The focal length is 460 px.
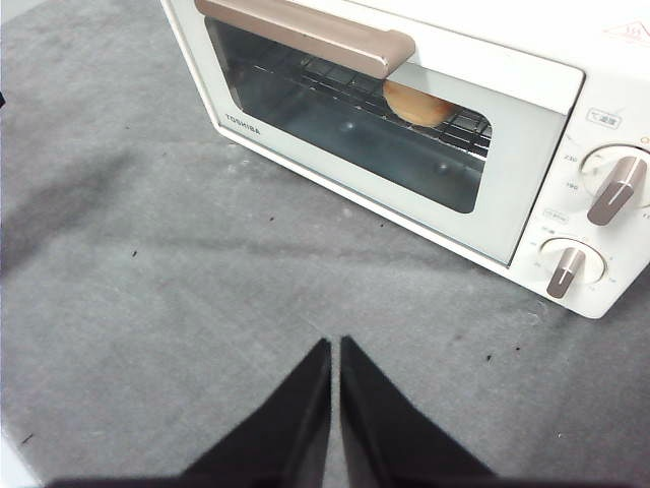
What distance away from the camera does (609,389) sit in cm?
30.6

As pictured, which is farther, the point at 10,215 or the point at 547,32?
the point at 10,215

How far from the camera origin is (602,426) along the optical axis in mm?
295

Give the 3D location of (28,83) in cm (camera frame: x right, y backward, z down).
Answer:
(-37.6, -56.7, -19.7)

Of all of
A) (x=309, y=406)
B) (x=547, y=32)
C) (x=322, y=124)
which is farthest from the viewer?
(x=322, y=124)

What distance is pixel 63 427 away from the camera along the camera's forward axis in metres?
0.33

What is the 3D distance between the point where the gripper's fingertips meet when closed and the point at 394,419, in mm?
44

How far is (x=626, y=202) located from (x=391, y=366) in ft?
0.60

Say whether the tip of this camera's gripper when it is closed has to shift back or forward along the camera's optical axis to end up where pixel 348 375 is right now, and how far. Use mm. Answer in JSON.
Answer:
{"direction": "back", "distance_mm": 25}

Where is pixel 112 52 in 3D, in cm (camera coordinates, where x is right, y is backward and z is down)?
(-28.1, -58.6, -24.3)

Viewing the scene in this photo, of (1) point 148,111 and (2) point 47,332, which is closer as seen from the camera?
(2) point 47,332

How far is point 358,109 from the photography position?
44.3cm

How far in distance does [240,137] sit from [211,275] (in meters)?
0.14

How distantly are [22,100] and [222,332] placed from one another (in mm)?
422

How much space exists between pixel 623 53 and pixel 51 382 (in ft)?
1.35

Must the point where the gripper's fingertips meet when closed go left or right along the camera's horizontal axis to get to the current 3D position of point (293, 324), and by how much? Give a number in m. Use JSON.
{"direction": "left", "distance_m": 0.032}

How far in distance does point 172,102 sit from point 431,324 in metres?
0.38

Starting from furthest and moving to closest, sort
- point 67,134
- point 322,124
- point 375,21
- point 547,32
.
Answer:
point 67,134 > point 322,124 > point 375,21 > point 547,32

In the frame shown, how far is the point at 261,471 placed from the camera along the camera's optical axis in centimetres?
6.7

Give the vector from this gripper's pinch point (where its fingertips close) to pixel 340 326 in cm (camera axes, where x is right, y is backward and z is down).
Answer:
(0.5, -22.7, 3.5)

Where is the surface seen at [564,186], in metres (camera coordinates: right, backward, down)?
(0.119, -0.236, -0.029)

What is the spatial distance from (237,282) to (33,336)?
0.554ft

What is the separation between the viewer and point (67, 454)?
0.32 meters

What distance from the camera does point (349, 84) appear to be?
0.45m

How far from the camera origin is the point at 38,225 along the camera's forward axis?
1.435ft

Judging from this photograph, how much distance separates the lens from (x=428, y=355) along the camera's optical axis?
0.33 metres

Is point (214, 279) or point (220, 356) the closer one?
point (220, 356)
